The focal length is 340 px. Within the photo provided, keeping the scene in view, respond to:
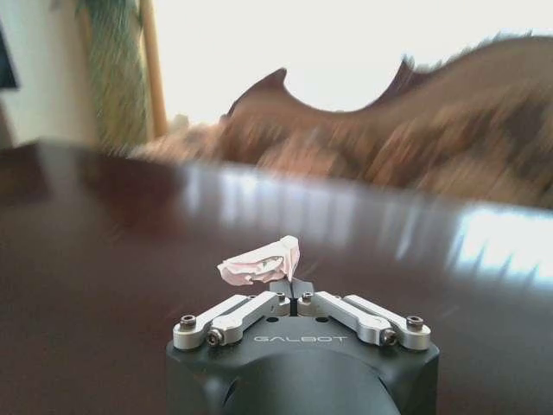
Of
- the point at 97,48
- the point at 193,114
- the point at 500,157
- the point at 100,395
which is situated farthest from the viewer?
the point at 193,114

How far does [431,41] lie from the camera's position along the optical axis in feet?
4.731

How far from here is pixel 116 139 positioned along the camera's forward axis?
2005 mm

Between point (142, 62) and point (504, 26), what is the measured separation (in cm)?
184.0

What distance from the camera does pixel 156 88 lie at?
8.149ft

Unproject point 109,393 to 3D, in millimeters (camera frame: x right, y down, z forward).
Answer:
(-106, 119, 216)

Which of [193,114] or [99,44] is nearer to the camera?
[99,44]

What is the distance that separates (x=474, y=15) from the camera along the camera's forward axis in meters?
1.356

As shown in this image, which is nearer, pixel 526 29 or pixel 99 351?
pixel 99 351

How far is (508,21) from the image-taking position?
51.55 inches

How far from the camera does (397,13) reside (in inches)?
58.05

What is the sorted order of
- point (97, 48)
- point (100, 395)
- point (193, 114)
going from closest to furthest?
1. point (100, 395)
2. point (97, 48)
3. point (193, 114)

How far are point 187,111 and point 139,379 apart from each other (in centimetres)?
246.1

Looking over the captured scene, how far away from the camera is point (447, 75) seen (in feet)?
4.670

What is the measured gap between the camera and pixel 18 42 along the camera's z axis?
206.6 centimetres

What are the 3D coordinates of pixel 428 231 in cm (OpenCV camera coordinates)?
(19.0, 2.6, 41.1)

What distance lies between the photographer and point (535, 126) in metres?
1.163

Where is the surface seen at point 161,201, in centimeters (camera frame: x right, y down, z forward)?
(-15.5, -1.2, 46.6)

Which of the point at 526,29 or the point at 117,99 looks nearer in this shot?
the point at 526,29

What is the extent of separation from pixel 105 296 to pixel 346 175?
120.7 centimetres

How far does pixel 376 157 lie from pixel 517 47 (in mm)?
668

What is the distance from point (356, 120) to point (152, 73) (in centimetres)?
161.3

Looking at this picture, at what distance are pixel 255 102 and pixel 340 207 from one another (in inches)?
54.90
